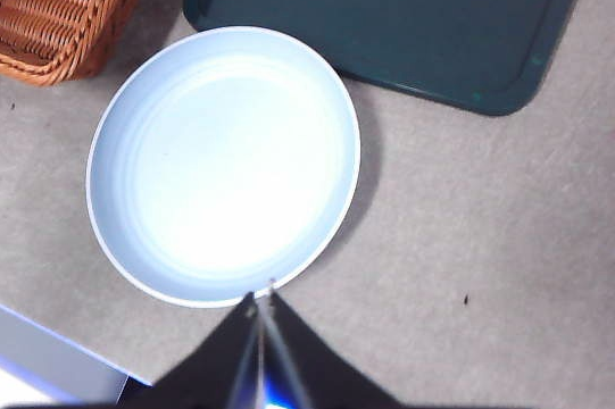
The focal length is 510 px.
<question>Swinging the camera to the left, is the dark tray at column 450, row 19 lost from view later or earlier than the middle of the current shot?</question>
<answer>Earlier</answer>
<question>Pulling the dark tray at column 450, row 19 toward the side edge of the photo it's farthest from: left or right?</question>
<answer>Left</answer>
